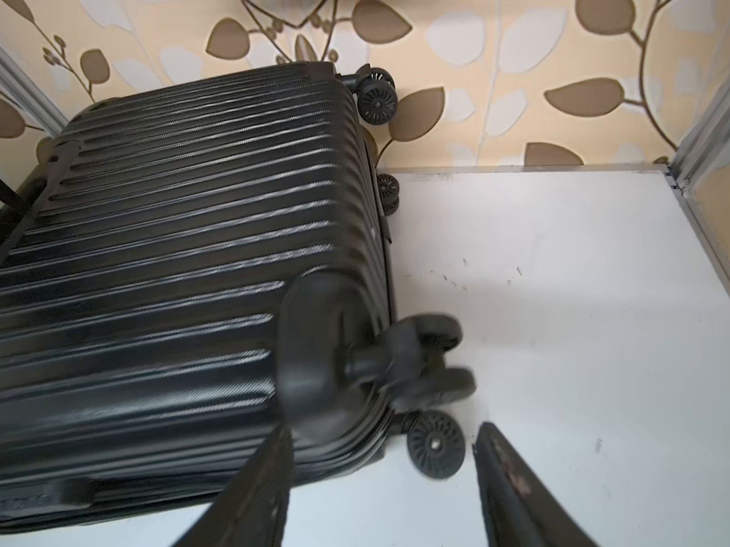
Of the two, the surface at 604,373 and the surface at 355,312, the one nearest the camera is the surface at 355,312.
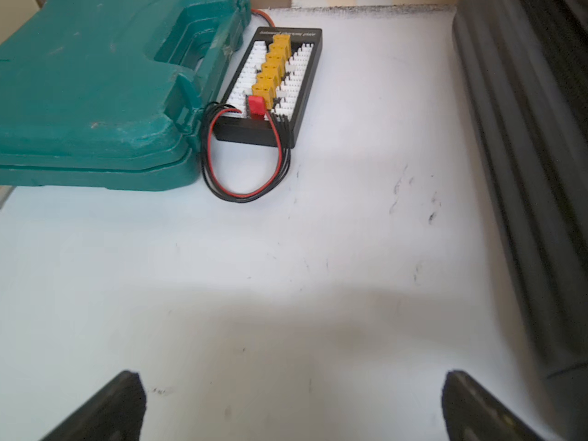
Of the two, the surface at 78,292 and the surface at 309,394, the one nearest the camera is the surface at 309,394.
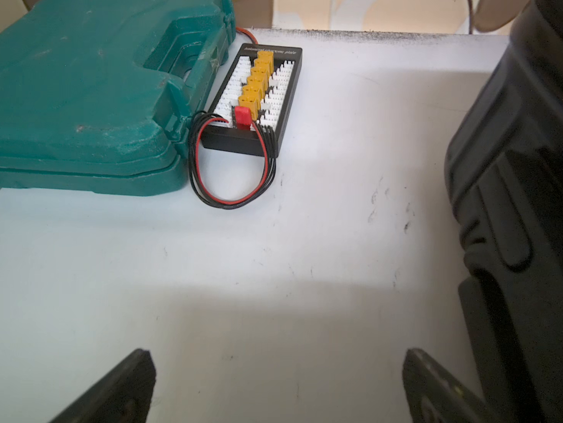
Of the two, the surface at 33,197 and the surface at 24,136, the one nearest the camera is the surface at 24,136.
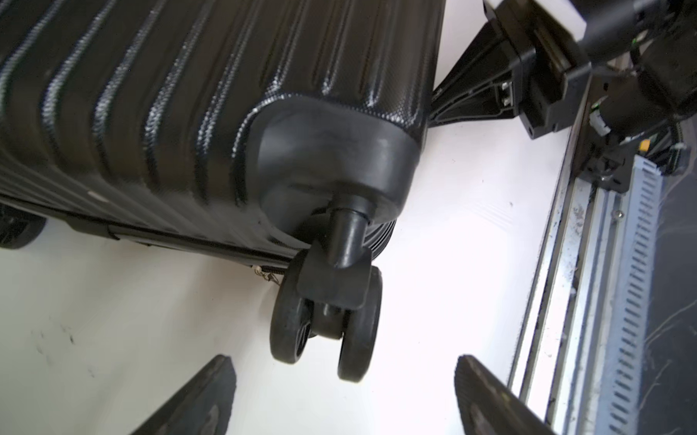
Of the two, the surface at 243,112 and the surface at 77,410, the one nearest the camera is the surface at 243,112.
